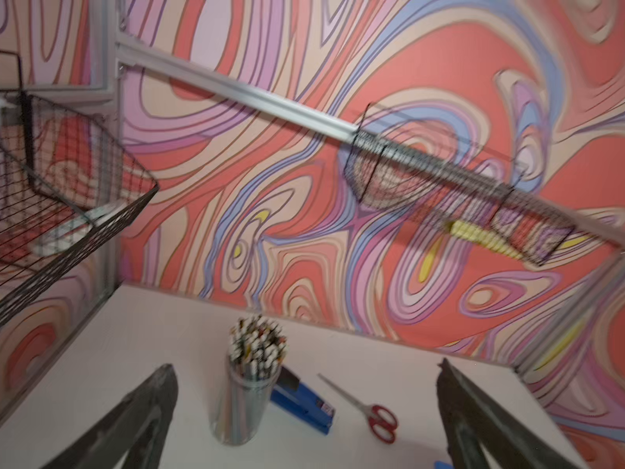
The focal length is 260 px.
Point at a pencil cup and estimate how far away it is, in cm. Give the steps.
Location: (245, 394)
Edge pixels: (219, 397), (265, 408)
Size in the image = √((265 − 219)² + (408 − 397)²) = 47 px
Actual size ≈ 7.1 cm
Distance = focal length × actual size / size in the image = 260 × 7.1 / 47 = 39.3 cm
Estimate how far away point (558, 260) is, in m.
0.694
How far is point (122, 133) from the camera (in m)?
0.492
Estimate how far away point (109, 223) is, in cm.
24.5
